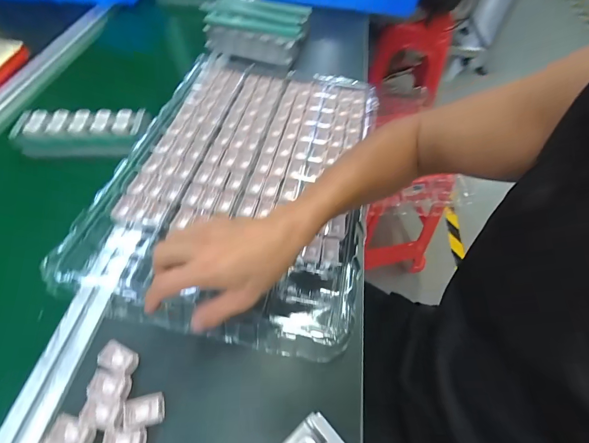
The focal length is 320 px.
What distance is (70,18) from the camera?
92.8 centimetres

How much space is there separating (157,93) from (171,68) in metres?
0.154

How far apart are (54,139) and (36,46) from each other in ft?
2.559

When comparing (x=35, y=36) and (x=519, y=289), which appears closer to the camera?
(x=519, y=289)

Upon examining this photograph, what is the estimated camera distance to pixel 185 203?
446mm

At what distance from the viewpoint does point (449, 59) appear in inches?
84.12

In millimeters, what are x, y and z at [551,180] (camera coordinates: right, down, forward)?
(182, -29, 229)

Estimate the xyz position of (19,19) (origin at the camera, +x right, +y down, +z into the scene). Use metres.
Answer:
(-0.790, -0.579, 0.926)

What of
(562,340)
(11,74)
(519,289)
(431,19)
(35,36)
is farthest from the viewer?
(431,19)

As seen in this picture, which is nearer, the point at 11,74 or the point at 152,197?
the point at 152,197

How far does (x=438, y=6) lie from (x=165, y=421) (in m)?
1.590

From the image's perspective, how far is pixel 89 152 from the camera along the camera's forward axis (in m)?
0.532

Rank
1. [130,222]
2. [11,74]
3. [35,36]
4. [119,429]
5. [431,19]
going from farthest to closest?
[431,19] → [35,36] → [11,74] → [130,222] → [119,429]

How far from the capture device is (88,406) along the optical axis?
1.006 ft

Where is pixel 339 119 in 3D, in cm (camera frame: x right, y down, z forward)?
(7.9, -17.9, 56.9)

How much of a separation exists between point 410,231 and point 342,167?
0.806 metres

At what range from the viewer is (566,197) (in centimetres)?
21.8

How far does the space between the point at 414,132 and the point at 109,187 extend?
15.48 inches

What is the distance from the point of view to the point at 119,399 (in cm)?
31.3

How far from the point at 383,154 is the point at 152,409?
350 millimetres

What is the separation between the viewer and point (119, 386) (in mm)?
319

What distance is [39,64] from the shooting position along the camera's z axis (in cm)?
66.4
